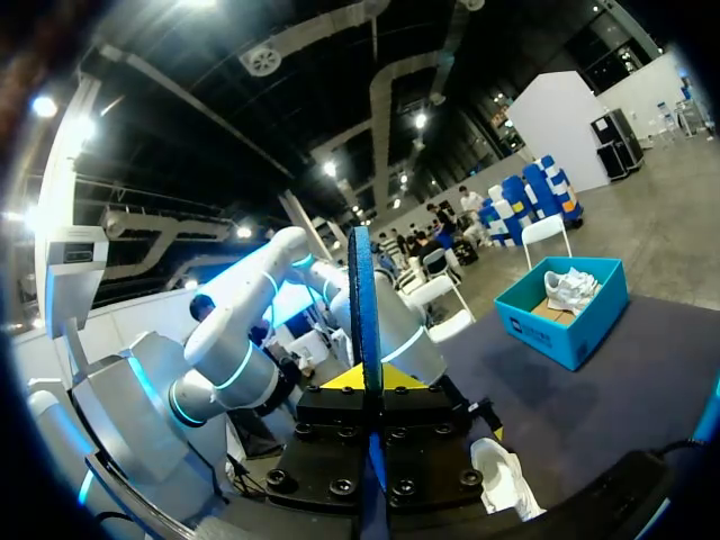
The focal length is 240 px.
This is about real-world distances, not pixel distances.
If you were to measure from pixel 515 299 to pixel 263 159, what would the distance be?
17.084ft

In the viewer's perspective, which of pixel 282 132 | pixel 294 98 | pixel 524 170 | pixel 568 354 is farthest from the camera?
pixel 282 132

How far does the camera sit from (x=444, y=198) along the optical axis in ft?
20.24

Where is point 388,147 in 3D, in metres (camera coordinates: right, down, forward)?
(0.368, -3.646, 6.004)

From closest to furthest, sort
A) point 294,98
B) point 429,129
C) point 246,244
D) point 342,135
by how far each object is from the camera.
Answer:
point 294,98, point 342,135, point 246,244, point 429,129

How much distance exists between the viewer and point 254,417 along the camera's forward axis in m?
2.12

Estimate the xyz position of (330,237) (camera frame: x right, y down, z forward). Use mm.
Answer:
(-1266, -1080, 6460)

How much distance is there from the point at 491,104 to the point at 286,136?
5.26 m

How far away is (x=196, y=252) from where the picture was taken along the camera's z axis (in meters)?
4.40

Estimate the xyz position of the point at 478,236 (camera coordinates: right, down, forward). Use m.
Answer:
(2.519, -0.976, 5.360)

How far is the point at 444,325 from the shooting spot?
1.94 meters

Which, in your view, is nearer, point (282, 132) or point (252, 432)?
point (252, 432)

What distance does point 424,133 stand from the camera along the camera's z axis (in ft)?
20.12

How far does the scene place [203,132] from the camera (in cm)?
261.8

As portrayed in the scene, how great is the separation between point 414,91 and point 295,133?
118.93 inches

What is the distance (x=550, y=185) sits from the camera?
2.71 meters

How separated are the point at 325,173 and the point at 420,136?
315.4cm

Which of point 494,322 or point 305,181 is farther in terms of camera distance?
point 305,181

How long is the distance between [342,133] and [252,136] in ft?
7.24

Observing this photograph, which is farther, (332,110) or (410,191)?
(410,191)

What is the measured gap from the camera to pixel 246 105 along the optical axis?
109.61 inches

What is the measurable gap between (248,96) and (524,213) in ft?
17.15

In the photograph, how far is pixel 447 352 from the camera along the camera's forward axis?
0.90m
